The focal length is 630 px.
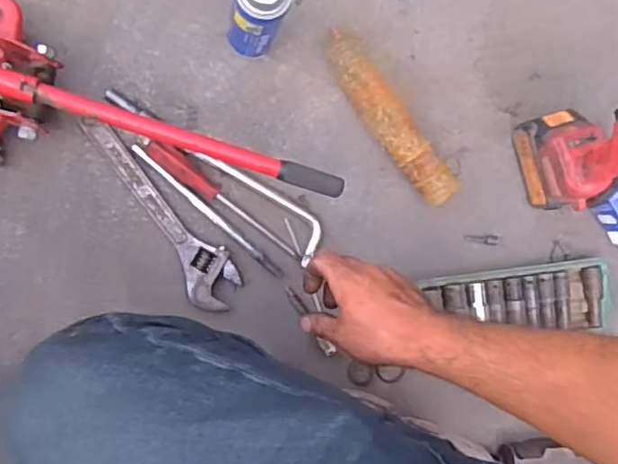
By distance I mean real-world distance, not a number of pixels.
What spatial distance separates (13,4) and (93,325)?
0.419 metres

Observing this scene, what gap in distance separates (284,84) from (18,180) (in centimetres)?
34.0

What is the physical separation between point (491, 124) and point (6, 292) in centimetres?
64.1

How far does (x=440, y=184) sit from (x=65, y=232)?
458 mm

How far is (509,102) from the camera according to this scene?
0.843 metres

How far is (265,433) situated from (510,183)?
56.6 centimetres

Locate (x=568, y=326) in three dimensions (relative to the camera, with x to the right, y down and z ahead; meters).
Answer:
(0.342, 0.125, 0.841)

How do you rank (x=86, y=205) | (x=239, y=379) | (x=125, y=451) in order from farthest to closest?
(x=86, y=205) > (x=239, y=379) > (x=125, y=451)

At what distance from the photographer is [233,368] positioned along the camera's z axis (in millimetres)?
438

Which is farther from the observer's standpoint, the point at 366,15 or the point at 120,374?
the point at 366,15

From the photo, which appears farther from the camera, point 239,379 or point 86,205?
point 86,205

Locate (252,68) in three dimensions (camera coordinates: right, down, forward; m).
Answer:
(-0.070, -0.200, 0.778)

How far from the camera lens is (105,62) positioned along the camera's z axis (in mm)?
750

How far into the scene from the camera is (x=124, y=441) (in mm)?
394

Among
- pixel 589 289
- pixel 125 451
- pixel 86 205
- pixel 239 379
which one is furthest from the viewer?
pixel 589 289

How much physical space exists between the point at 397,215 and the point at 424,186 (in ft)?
0.172

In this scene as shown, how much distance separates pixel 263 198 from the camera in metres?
0.785

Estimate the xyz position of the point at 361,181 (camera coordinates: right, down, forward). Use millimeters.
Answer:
(66, -63, 804)

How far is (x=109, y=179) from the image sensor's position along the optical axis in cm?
75.3

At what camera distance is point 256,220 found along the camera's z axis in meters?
0.783

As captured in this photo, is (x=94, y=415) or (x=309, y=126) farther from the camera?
(x=309, y=126)

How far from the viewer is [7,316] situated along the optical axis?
72.9cm

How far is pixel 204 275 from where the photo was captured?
0.755 m
